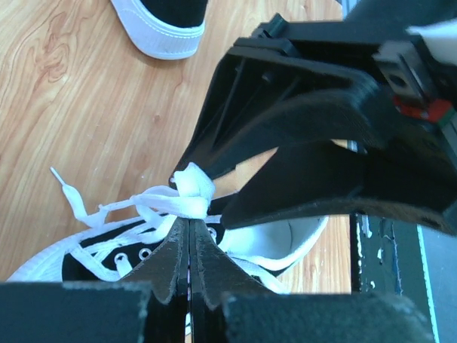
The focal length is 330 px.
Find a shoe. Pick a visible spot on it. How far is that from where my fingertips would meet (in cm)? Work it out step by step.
Where the fingertips would meet: at (189, 222), depth: about 14.9 cm
Shoe: at (164, 22), depth: about 30.3 cm
Ahead = object depth - fingertip depth = 30.3 - 14.9 = 15.4 cm
Right of the fingertips: about -2.5 cm
Down from the fingertips: about -16.8 cm
Distance = sqrt(ahead^2 + right^2 + down^2) = sqrt(15.4^2 + (-2.5)^2 + (-16.8)^2) = 22.9 cm
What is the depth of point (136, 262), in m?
0.21
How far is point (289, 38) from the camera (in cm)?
14.0
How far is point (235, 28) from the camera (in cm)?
42.3
